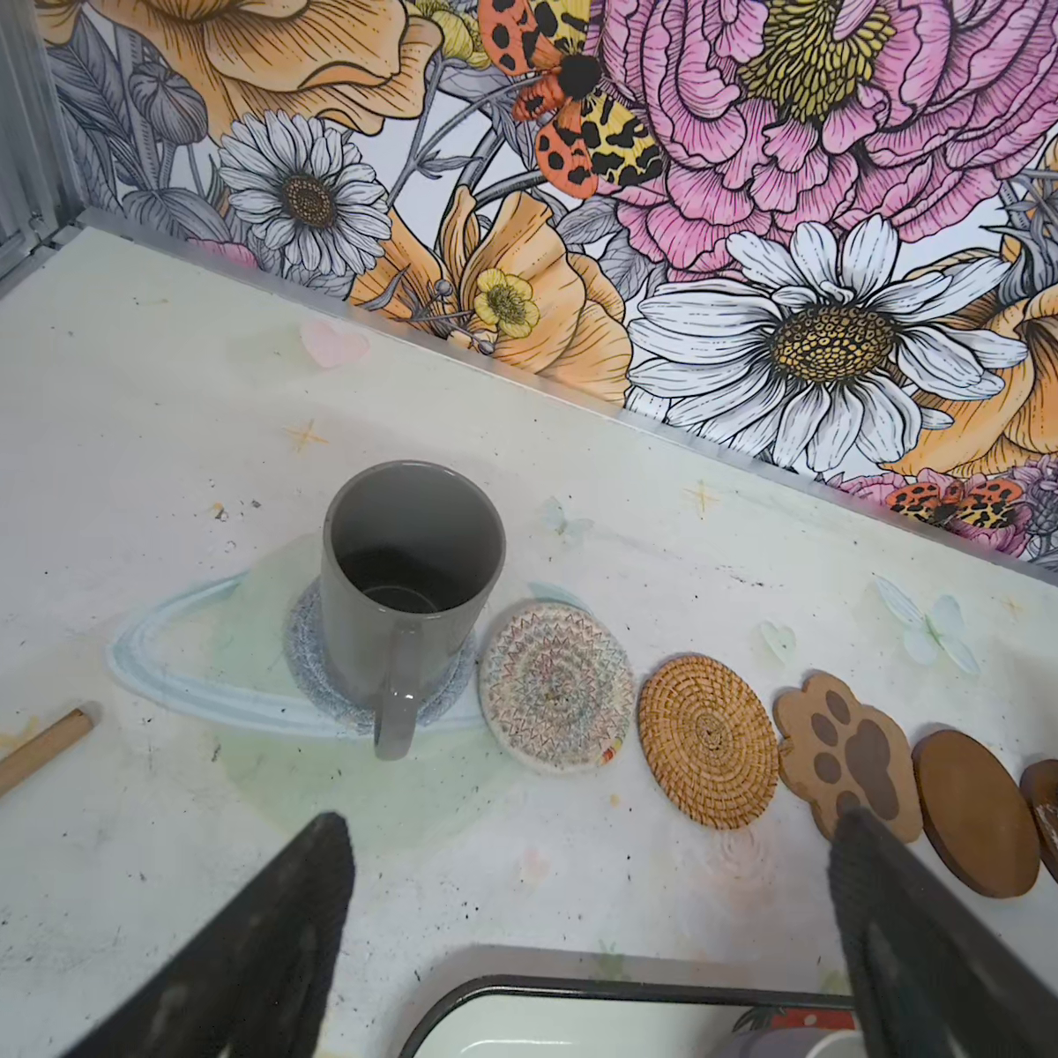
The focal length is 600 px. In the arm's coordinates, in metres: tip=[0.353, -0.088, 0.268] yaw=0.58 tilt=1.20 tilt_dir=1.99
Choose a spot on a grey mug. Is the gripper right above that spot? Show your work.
Grey mug: at (414, 534)
Where the gripper would land: (383, 983)
Gap right in the picture ≈ -0.032 m (as if seen from straight overhead; perspective puts the point's pixel right of the landing spot)
Gap up in the picture ≈ 0.181 m
Picture right, in the arm's axes = (cos(yaw), sin(yaw)) = (cos(0.58), sin(0.58)) = (0.836, 0.548)
Picture up, in the arm's axes = (-sin(yaw), cos(yaw)) = (-0.548, 0.836)
Move = gap right · picture right + gap up · picture up = -0.032 · (0.836, 0.548) + 0.181 · (-0.548, 0.836) = (-0.126, 0.134) m
Target = tip + move = (0.353, -0.088) + (-0.126, 0.134) = (0.227, 0.046) m
Length of the move = √((-0.126)² + 0.134²) = 0.184 m
Lined up (within 0.02 m)? 0.184 ≥ 0.02, so no
